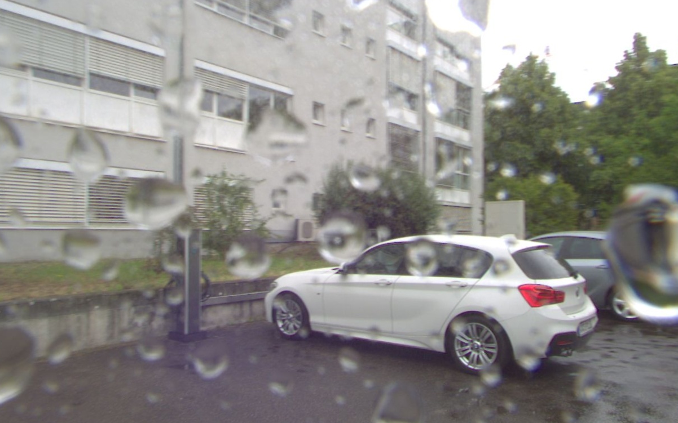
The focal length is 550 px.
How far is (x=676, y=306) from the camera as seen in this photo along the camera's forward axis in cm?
944

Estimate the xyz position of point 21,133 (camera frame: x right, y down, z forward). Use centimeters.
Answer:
(-659, -155, 1107)

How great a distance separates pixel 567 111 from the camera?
3931cm

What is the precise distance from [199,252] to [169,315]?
1.00 meters

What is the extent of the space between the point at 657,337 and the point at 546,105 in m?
31.9

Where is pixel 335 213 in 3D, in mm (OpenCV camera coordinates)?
(-107, 60, 14172)

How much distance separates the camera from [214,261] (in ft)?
39.9

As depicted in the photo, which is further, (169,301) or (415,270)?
(169,301)

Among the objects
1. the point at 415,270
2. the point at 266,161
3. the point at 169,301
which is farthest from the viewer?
the point at 266,161

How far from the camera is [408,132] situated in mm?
24993

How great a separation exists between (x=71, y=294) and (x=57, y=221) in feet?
19.9

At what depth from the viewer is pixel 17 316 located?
19.2 ft

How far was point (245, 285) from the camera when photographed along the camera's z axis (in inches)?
345

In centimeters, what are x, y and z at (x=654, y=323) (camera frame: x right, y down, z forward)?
(584, 202, 1075)

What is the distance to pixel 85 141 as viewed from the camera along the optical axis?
483 inches

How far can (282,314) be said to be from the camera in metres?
7.67

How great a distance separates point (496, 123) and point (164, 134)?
1211 inches

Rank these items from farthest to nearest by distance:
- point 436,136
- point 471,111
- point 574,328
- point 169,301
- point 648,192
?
1. point 471,111
2. point 436,136
3. point 648,192
4. point 169,301
5. point 574,328

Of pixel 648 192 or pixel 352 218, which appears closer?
pixel 352 218

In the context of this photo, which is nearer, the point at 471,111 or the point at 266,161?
the point at 266,161

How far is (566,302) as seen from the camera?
5807 mm

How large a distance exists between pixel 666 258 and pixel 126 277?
887 centimetres

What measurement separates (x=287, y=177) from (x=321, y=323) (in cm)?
1118
